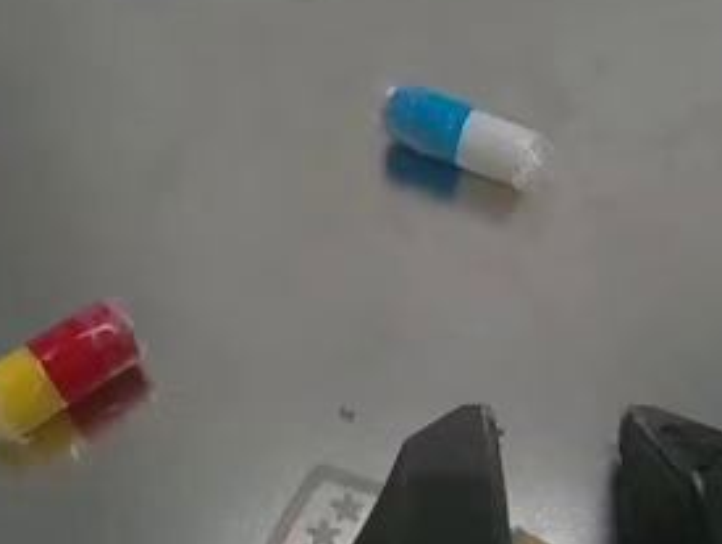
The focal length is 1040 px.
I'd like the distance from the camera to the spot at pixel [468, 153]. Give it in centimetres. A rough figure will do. 12 cm.
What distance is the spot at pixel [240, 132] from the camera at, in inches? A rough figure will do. 5 in.
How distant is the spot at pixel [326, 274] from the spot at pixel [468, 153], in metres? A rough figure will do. 0.02 m.
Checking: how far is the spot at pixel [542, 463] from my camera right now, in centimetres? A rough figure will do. 10 cm.
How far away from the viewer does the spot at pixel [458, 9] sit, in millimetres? 146 mm.
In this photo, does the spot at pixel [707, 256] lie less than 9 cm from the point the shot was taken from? No.
